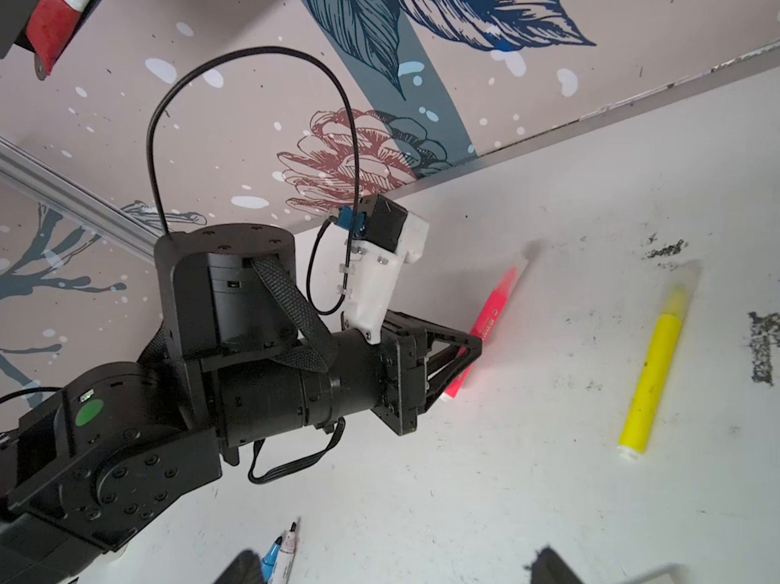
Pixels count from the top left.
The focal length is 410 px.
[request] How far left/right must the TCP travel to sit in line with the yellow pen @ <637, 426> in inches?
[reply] right by 6.3 inches
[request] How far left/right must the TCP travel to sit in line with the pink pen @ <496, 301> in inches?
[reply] right by 3.5 inches
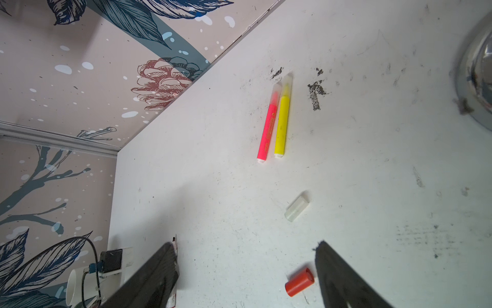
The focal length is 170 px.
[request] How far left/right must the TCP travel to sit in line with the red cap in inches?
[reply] right by 2.9 inches
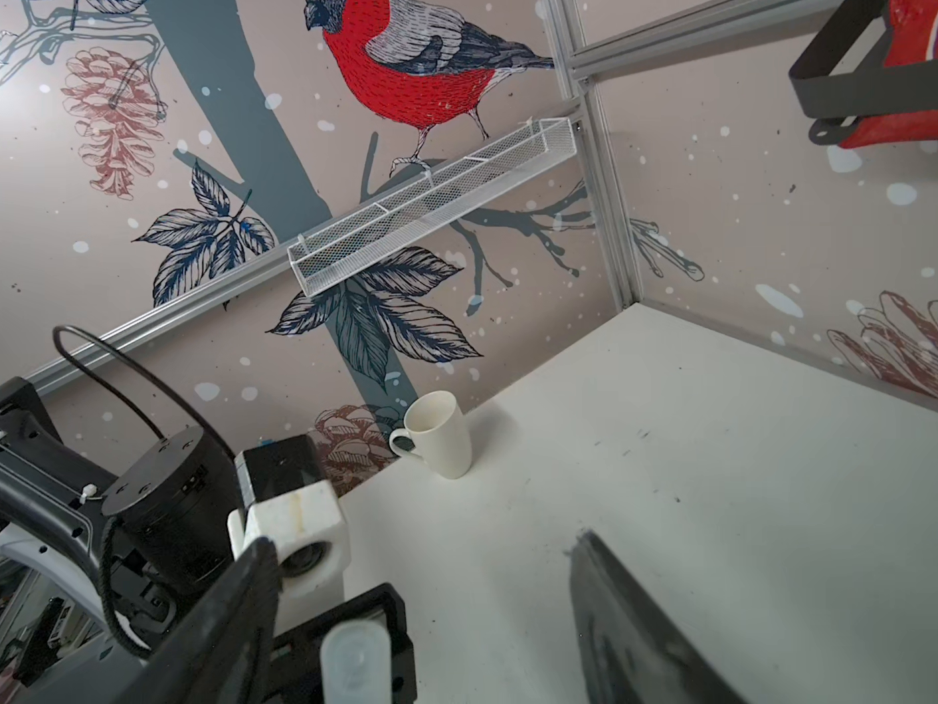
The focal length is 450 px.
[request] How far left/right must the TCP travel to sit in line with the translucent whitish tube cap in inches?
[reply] left by 0.6 inches
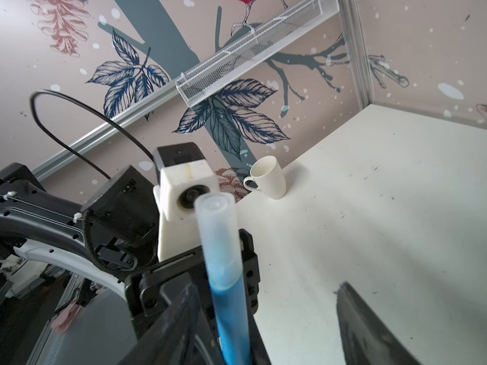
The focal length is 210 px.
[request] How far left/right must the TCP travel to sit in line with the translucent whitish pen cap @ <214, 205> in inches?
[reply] left by 0.8 inches
